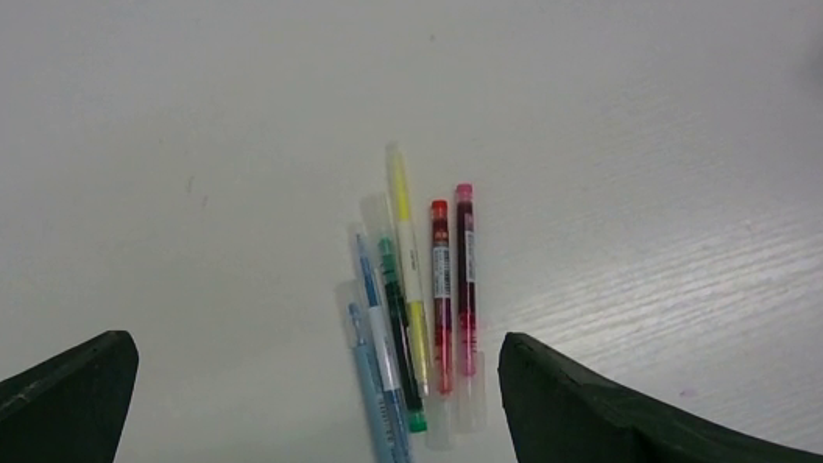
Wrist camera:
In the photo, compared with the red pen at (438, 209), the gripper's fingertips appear lower.
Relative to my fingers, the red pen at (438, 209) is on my right.
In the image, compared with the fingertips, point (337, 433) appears lower.
